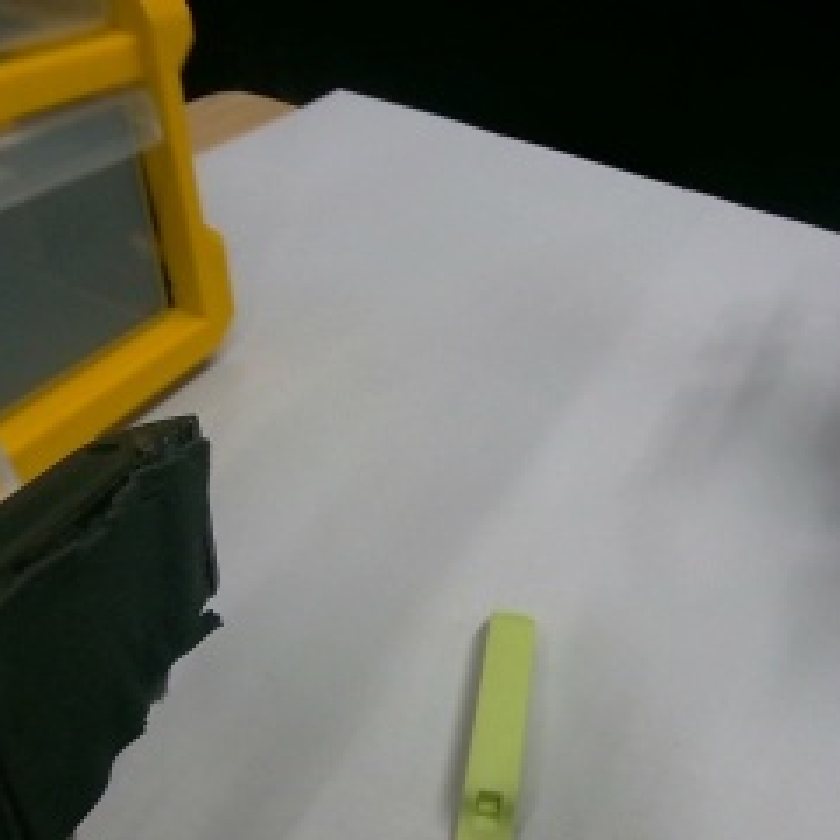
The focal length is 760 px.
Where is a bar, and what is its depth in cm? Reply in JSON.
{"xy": [502, 722], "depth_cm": 18.9}
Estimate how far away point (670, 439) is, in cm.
29.1
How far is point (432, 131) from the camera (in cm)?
48.0
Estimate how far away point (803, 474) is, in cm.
28.5
